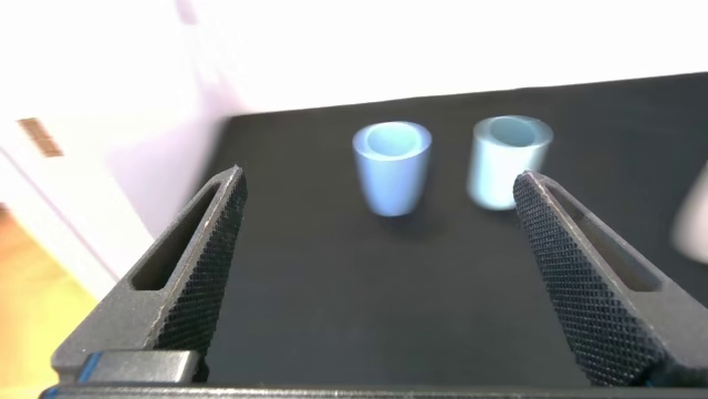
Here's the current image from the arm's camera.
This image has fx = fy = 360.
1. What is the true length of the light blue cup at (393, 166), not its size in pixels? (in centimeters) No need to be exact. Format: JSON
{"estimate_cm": 12}
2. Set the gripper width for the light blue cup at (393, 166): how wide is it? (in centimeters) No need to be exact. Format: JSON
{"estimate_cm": 8}
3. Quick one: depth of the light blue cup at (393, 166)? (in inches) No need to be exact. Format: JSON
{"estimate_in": 16}
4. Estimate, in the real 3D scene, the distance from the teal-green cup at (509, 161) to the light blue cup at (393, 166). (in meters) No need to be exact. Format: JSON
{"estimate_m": 0.13}
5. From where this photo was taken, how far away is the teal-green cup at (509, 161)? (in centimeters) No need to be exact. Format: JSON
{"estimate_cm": 40}
